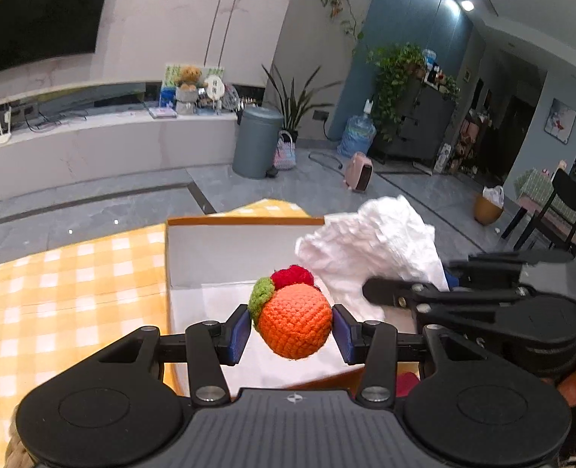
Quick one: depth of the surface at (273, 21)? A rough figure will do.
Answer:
1.4 meters.
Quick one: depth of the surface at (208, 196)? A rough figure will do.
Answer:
1.4 meters.
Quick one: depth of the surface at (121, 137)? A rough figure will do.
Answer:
1.2 meters.
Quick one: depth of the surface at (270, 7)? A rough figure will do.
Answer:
1.4 meters.
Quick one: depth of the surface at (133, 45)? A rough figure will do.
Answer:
1.1 meters.
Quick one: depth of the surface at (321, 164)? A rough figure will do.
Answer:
2.1 meters.
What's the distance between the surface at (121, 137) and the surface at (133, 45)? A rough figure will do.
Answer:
0.5 meters.
